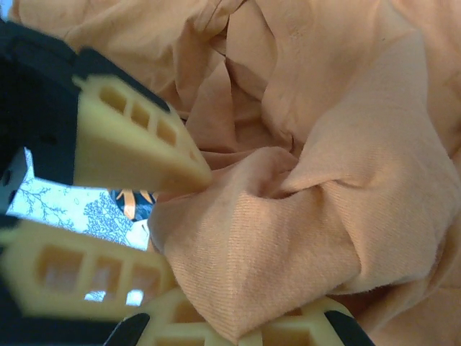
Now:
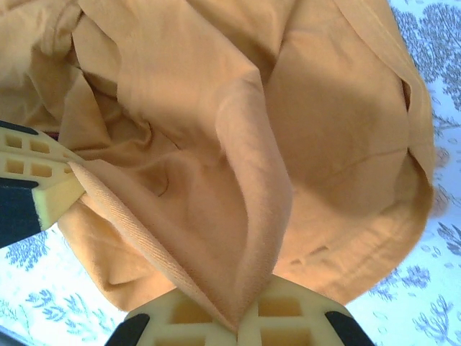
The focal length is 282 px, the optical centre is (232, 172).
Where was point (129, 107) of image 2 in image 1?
[274, 113]
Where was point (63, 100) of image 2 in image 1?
[195, 84]
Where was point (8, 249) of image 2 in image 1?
[86, 225]
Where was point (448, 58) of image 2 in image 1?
out of view
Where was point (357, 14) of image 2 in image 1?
out of view
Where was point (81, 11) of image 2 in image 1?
out of view
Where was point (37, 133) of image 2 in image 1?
moved
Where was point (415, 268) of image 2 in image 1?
out of view
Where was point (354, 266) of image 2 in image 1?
out of view
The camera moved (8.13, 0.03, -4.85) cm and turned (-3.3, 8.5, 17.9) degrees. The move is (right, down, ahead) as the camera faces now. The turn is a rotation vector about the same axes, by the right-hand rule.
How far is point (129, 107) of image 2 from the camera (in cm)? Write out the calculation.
Match in image 1: (274, 113)
Lens distortion: small
Corrected for the turn = (274, 113) rotated by (3.3, -8.5, -17.9) degrees = (210, 93)
Disparity in x = 210 - 129 = 81 px
Pixels from centre = 210 - 232 = -22 px
Depth = (focal length * move right - pixels from centre * move ahead) / disparity = (282 * 8.13 - (-22) * (-4.85)) / 81 = (2292.66 - 106.7) / 81 = 2185.96 / 81 = 27.0 cm
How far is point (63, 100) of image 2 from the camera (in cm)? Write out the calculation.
Match in image 1: (195, 84)
Lens distortion: small
Corrected for the turn = (195, 84) rotated by (3.3, -8.5, -17.9) degrees = (121, 86)
Disparity in x = 121 - 63 = 58 px
Pixels from centre = 121 - 232 = -111 px
Depth = (focal length * move right - pixels from centre * move ahead) / disparity = (282 * 8.13 - (-111) * (-4.85)) / 58 = (2292.66 - 538.35) / 58 = 1754.31 / 58 = 30.2 cm
